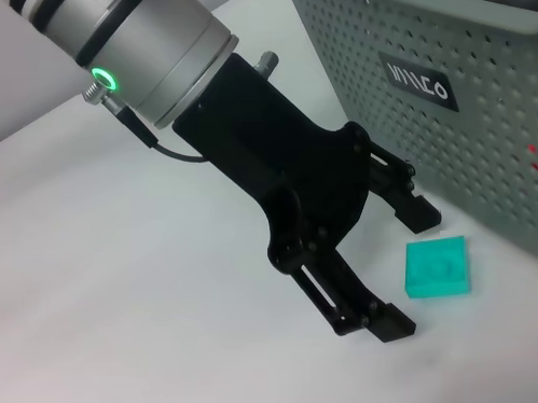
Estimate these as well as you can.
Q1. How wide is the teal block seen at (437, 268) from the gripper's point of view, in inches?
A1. 1.3 in

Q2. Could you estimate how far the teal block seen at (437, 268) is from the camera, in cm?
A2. 34.0 cm

